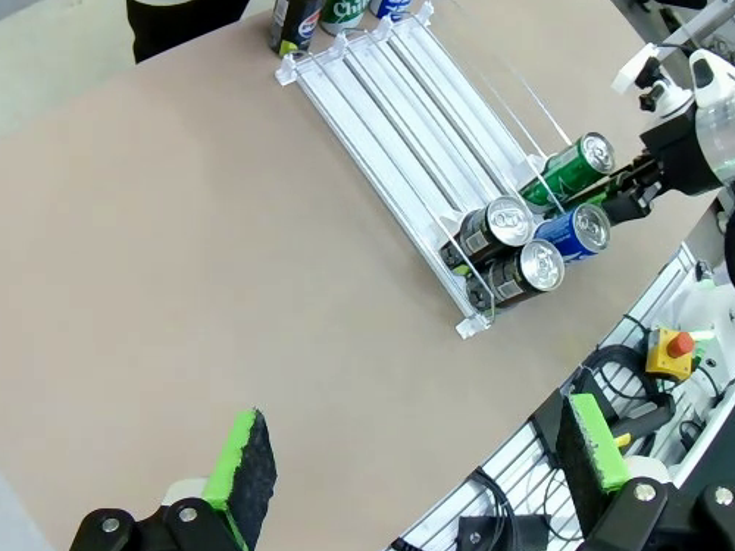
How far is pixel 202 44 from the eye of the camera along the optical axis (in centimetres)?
57.6

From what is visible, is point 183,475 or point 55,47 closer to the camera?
point 183,475

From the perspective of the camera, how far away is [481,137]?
66.1 cm

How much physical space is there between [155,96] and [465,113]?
38.5 cm

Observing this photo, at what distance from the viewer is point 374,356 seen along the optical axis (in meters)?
0.55

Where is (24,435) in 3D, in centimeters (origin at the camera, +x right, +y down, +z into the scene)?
(-33.3, 15.6, 42.6)

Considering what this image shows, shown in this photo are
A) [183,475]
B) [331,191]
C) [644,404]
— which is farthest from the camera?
[644,404]

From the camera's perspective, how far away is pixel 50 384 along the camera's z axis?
1.465 ft

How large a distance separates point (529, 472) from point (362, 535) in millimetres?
340

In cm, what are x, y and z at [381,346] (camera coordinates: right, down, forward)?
(1.5, 7.5, 55.9)

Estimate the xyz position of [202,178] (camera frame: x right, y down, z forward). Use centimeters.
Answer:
(-17.6, -10.2, 54.1)

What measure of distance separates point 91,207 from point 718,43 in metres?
3.18

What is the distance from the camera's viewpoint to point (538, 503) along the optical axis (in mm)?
724

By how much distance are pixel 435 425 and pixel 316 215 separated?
261 millimetres

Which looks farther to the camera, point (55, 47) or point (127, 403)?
point (55, 47)

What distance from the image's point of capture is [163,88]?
550mm

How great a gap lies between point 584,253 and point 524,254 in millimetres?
77

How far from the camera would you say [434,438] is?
1.809 feet

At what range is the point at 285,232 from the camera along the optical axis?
55.6cm

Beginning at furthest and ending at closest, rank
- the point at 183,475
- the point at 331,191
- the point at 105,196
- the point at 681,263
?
the point at 681,263, the point at 331,191, the point at 105,196, the point at 183,475

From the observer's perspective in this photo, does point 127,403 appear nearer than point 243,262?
Yes

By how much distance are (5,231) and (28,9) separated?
1.48 meters

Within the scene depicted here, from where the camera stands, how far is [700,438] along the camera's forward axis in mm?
802
